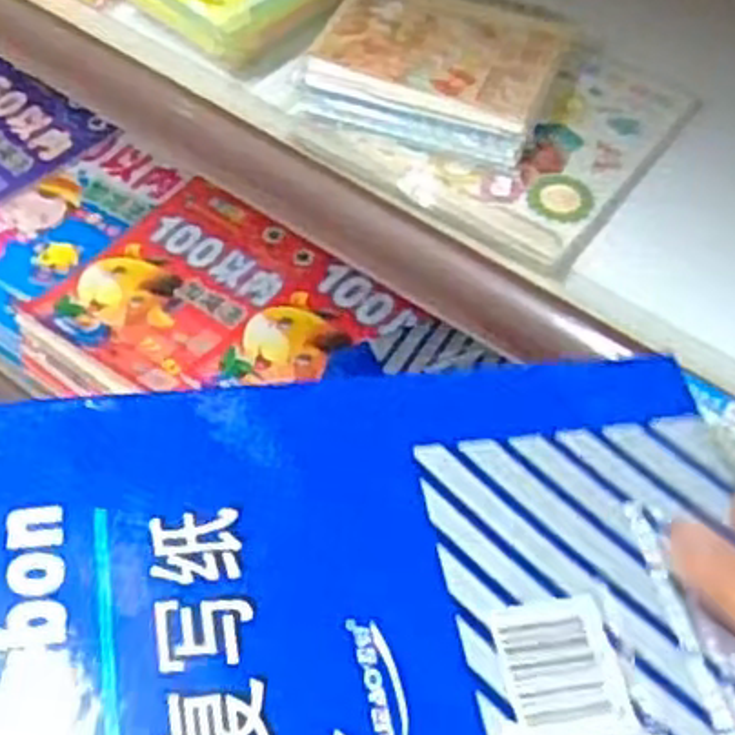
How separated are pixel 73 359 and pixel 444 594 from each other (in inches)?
19.92

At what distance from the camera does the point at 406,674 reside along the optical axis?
0.932 feet

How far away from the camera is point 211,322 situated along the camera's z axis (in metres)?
0.799

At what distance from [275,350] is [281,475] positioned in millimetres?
460

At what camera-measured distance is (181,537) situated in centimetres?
29.8

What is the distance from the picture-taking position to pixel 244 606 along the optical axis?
289mm

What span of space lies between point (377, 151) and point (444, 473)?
0.269 m

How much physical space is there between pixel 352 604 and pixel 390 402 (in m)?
0.063

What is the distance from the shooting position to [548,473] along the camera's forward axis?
0.325 metres

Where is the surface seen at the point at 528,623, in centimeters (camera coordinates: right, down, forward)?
(4.1, 6.4, 29.5)

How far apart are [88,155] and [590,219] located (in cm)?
51.1

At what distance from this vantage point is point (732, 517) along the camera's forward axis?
315mm

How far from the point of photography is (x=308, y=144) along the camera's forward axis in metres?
0.565

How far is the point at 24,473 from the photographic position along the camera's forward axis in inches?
11.89

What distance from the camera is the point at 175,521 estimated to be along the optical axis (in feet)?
0.985

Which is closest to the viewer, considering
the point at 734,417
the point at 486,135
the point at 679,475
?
the point at 679,475

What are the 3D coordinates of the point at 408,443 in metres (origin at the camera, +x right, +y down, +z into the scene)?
(0.011, 0.021, 0.324)

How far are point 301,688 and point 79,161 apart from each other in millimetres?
711

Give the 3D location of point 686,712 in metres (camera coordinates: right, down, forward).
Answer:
(0.077, 0.083, 0.283)

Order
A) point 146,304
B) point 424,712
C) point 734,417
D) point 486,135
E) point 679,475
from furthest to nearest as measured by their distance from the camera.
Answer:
point 146,304
point 486,135
point 734,417
point 679,475
point 424,712

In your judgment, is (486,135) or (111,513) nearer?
(111,513)

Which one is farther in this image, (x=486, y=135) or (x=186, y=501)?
(x=486, y=135)

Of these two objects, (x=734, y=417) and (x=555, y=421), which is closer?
(x=555, y=421)
